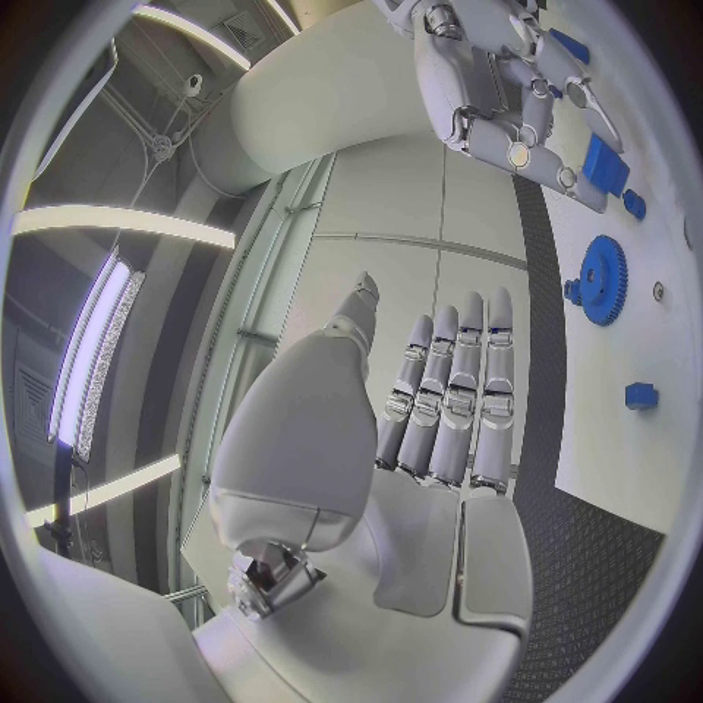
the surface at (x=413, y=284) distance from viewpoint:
1.0m
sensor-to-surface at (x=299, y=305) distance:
1.2m
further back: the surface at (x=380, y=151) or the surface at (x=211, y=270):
The surface at (x=211, y=270)
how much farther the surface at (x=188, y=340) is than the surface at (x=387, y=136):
0.3m
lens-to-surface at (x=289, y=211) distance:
2.1m
